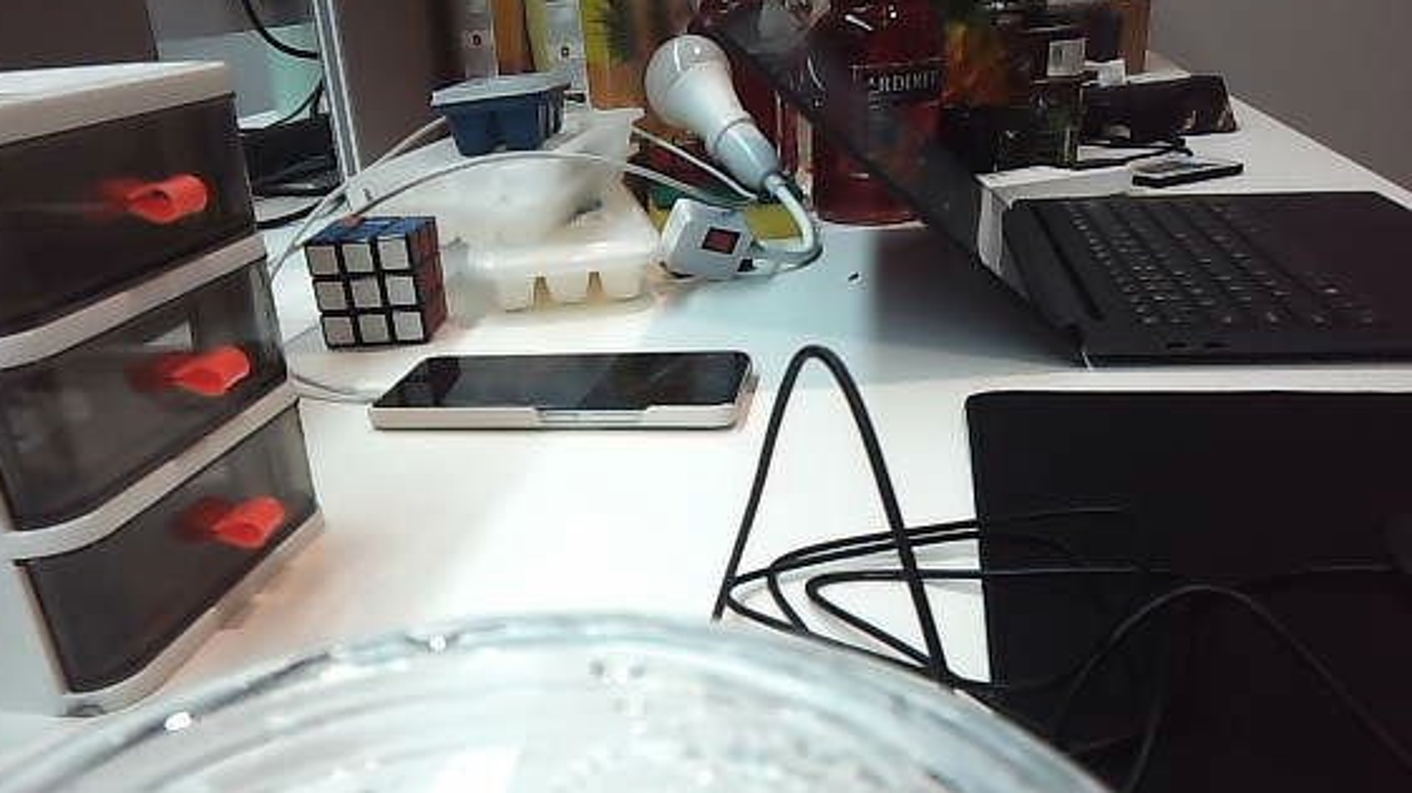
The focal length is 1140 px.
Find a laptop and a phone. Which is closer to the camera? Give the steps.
Laptop: pixel (1164, 275), depth ≈ 57.5 cm
Phone: pixel (698, 388), depth ≈ 49.6 cm
Compare the depths: 49.6 < 57.5
Answer: phone
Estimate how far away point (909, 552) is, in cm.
35.6
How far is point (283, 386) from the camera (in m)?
0.39
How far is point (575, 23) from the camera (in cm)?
81.6
